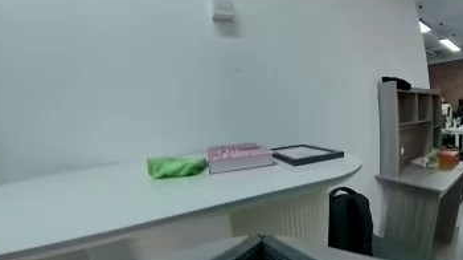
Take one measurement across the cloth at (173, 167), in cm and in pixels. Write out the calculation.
Physical size ~ 13.3 cm
Opposite edges: (147, 167), (205, 167)
Apparent size = 205 - 147 = 58 px
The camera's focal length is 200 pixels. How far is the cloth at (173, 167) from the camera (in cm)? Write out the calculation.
Depth = focal length * physical size / apparent size = 200 * 13.3 / 58 = 45.9 cm
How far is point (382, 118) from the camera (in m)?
1.118
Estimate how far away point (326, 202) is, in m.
0.463
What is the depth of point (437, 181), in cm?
91.6
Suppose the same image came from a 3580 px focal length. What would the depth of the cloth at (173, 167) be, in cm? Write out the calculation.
Depth = focal length * physical size / apparent size = 3580 * 13.3 / 58 = 820.9 cm
